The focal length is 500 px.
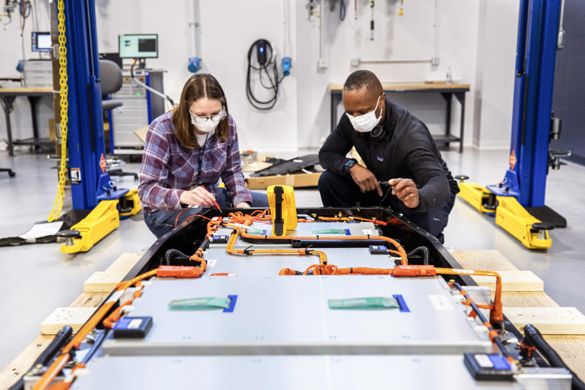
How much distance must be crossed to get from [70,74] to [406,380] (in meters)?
2.96

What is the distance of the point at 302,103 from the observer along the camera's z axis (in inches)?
269

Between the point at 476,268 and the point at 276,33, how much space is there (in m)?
4.63

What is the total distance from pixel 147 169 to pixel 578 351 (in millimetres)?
1790

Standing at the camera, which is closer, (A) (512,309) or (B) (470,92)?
(A) (512,309)

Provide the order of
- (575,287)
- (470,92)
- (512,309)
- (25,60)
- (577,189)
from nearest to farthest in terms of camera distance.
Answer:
(512,309) < (575,287) < (577,189) < (25,60) < (470,92)

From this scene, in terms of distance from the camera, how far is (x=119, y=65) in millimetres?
5844

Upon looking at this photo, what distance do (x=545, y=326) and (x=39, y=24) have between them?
267 inches

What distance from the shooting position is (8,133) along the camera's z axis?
614cm

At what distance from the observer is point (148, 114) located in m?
5.81

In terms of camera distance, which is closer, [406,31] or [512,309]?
[512,309]

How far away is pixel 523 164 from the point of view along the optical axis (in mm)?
3289

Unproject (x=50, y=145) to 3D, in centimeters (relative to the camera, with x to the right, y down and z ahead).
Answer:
(-310, -64, 643)

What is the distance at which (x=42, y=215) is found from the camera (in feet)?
12.3

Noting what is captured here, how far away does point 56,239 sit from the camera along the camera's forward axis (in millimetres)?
3137

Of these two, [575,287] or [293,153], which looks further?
[293,153]

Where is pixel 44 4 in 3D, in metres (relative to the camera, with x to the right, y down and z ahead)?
(-3.17, -2.43, 6.41)

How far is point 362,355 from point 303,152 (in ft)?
18.6

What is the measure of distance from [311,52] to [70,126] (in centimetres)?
407

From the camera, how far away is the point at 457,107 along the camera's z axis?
268 inches

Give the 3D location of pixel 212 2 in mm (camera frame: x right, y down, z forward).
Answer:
(-993, -2400, 6273)

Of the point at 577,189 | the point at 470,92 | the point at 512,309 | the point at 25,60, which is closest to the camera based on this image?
the point at 512,309

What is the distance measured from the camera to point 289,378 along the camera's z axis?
0.88 meters
